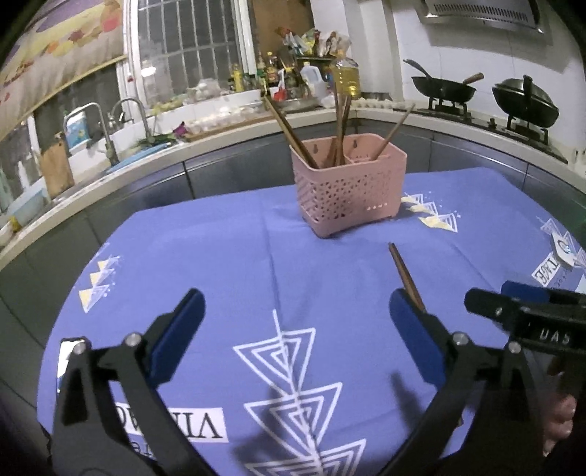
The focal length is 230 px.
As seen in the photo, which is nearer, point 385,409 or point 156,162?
point 385,409

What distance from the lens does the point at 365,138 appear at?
35.8 centimetres

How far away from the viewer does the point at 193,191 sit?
67.1 cm

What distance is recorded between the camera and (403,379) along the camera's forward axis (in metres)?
0.15

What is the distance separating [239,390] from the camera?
161 mm

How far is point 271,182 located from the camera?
797 millimetres

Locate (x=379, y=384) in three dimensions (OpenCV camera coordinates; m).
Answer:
(0.072, 0.133, 0.154)

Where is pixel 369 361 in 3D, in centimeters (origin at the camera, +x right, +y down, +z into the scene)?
(6.7, 11.8, 17.4)

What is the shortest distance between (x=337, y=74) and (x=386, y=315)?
3.884ft

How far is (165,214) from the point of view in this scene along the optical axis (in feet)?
1.50

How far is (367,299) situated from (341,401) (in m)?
0.12

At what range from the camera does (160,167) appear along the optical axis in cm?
57.4

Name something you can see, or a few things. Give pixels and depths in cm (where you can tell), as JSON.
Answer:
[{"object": "chopsticks", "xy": [405, 275], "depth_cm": 24.5}, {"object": "phone", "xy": [68, 352]}]

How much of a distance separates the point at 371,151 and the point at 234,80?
1092mm

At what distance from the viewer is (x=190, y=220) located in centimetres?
41.2

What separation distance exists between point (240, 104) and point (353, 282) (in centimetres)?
117.9

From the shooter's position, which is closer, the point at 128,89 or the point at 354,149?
the point at 354,149

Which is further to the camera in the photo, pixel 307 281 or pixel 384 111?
pixel 384 111
